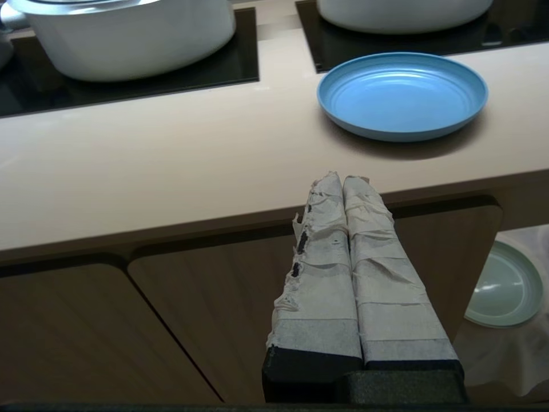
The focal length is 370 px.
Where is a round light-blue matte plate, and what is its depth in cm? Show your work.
Location: (395, 96)
Edge pixels: (318, 97), (487, 97)
Span in pixels = 487 - 318 = 169 px
Physical span ~ 19.2 cm
Depth = focal length * physical span / span in pixels = 370 * 19.2 / 169 = 42.0 cm
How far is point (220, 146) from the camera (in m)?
0.436
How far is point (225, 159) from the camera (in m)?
0.417
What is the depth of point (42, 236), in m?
0.358
